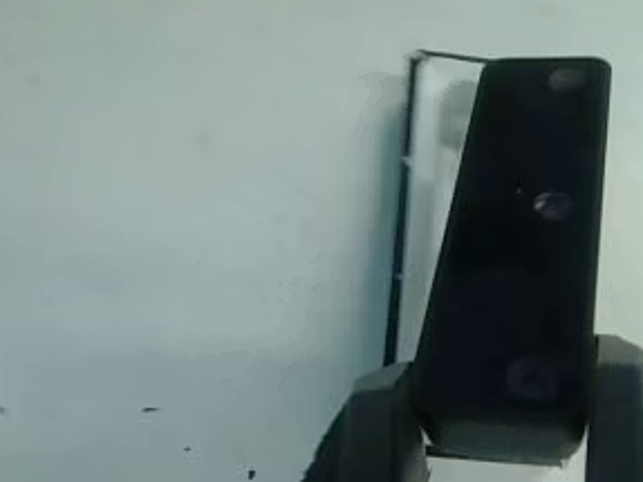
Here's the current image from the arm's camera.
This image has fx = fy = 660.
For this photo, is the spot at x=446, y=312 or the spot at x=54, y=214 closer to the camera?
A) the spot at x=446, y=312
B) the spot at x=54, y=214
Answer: A
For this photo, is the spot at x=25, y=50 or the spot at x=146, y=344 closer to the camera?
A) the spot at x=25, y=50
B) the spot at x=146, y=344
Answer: B
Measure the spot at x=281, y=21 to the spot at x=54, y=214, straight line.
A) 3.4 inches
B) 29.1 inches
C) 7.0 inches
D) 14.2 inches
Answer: A
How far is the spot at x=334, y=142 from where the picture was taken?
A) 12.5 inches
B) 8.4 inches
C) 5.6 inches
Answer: B
